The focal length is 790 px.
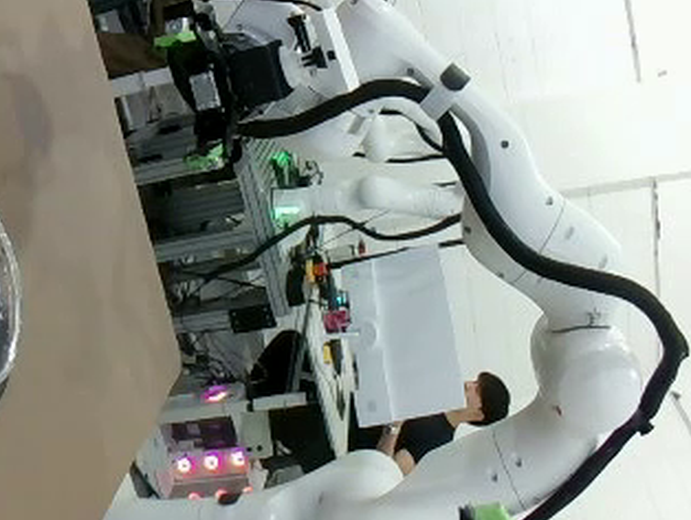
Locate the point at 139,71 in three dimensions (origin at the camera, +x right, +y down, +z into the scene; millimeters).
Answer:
(-619, -590, 2344)

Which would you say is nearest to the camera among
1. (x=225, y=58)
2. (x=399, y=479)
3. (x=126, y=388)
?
(x=225, y=58)

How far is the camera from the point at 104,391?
79.4 cm

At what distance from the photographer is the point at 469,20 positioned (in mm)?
3757

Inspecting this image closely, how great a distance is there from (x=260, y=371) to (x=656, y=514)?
6.090 ft

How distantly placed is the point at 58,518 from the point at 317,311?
2.253 metres

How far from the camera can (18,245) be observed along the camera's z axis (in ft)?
2.144

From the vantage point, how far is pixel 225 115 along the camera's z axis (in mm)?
651

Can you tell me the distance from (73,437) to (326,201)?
207.1cm

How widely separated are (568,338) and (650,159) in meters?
3.373

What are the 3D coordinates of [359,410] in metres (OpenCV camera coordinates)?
(0.055, 0.516, 2.702)

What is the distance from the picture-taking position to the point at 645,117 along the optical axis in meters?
3.776

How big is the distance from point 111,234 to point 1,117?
248 mm

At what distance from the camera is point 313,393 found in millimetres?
2917

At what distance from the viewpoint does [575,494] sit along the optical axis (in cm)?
83.3

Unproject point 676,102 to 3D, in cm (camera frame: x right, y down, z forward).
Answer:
(167.3, -80.7, 372.9)

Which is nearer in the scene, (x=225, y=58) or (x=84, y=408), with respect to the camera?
(x=225, y=58)

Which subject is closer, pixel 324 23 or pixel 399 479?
pixel 324 23

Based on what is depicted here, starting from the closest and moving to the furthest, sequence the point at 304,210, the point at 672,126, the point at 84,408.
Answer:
1. the point at 84,408
2. the point at 304,210
3. the point at 672,126

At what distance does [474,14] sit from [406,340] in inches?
72.59

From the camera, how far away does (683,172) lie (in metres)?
3.834

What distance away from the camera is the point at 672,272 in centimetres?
405.6
